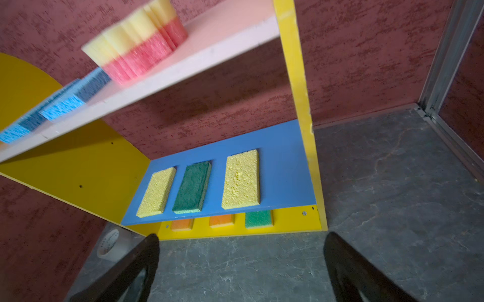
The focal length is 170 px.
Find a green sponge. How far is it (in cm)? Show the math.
Pixel: (189, 201)
Edges: (185, 213), (199, 162)
Apparent size = √((199 − 185)² + (213 − 162)²) = 53 px
Physical size ≈ 11.7 cm
Depth = focal length × physical size / apparent size = 170 × 11.7 / 53 = 37.5 cm
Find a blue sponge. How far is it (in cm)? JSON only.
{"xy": [79, 93], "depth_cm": 19.9}
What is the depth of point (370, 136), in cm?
46.4
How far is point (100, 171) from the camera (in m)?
0.43
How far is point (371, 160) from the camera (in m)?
0.42
